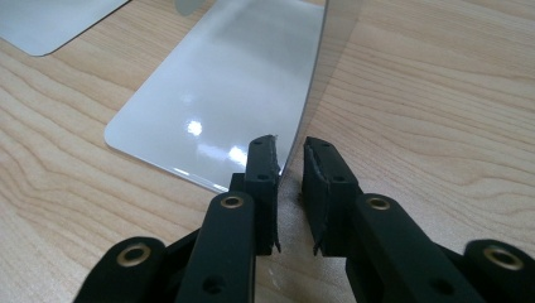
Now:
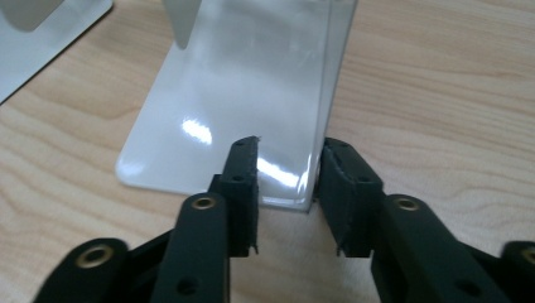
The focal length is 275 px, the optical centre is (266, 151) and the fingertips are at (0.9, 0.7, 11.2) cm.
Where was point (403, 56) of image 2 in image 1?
[422, 54]
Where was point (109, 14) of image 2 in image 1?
out of view
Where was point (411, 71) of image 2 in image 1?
[431, 68]
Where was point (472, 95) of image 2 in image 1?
[489, 94]
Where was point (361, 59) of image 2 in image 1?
[382, 54]
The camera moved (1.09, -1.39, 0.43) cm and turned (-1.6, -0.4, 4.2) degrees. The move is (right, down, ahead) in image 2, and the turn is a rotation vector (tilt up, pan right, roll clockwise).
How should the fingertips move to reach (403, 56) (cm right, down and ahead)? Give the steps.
In image 1: (422, 54)
Lens distortion: small
With the camera's turn undone = (422, 54) rotated by (1.6, 0.4, -4.2) degrees = (418, 33)
Parallax in y = 33 - 56 = -23 px
Pixels from centre = 33 - 151 = -118 px
Depth = (focal length * move down - pixels from centre * move ahead) / parallax = (275 * (-1.39) - (-118) * 0.43) / (-23) = (-382.25 - (-50.74)) / (-23) = -331.51 / (-23) = 14.4 cm
Right of the camera = (x - centre x) * depth / focal length = (403 - 266) * 14.4 / 275 = 7.2 cm
Down from the camera = (y - centre y) * depth / focal length = (56 - 151) * 14.4 / 275 = -5.0 cm
From the fingertips = (right, down, depth) - fingertips = (7.2, -5.0, 14.4) - (0.9, 0.7, 11.2) = (6.3, -5.7, 3.2) cm
Between the fingers? no
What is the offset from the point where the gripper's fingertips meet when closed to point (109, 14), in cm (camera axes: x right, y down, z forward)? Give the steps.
In image 1: out of view, so can't triangulate
Depth: about 17.9 cm
Right of the camera: about -10.4 cm
Down from the camera: about -9.0 cm
From the fingertips = (right, down, depth) - fingertips = (-10.4, -9.0, 17.9) - (0.9, 0.7, 11.2) = (-11.3, -9.7, 6.7) cm
Between the fingers? no
